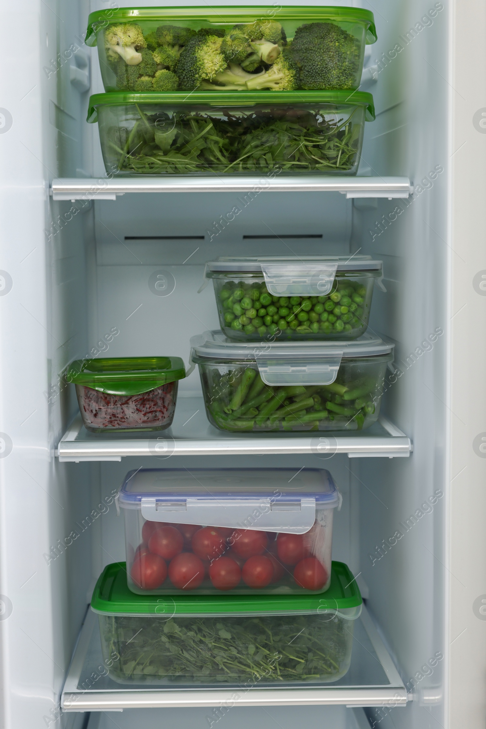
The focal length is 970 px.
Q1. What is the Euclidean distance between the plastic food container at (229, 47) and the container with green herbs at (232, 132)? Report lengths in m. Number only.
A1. 0.075

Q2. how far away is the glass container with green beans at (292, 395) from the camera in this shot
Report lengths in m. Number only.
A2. 0.914

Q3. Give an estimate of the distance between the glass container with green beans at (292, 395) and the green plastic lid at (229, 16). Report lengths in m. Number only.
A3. 0.350

